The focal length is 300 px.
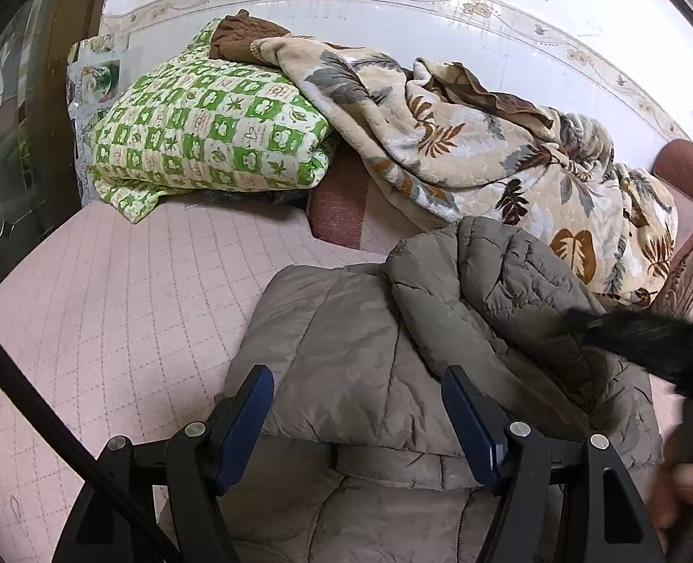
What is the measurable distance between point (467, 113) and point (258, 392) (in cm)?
53.8

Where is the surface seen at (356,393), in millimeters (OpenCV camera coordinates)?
(6, 72, 180)

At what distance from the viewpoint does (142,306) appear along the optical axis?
28.4 centimetres

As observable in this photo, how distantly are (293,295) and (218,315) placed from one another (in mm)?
105

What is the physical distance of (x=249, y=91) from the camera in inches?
13.26

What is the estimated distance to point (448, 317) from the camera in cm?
21.4

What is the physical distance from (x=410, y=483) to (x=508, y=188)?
1.425 feet

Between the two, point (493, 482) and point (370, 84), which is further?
point (370, 84)

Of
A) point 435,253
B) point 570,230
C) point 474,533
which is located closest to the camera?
point 474,533

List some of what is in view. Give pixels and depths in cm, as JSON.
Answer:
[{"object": "grey padded jacket", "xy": [360, 355], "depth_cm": 20.3}, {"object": "pink quilted bed", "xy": [121, 307], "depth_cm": 27.4}]

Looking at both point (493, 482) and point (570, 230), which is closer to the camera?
point (493, 482)

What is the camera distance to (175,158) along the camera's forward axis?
1.212 ft

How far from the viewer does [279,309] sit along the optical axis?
24.4 centimetres

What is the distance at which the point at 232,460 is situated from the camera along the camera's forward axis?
6.6 cm

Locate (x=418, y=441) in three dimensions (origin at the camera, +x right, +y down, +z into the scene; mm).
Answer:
(44, 100, 161)

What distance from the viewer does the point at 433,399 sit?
17.7 cm

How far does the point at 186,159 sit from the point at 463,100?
51.4 centimetres

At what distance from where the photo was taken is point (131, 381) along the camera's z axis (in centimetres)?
21.0
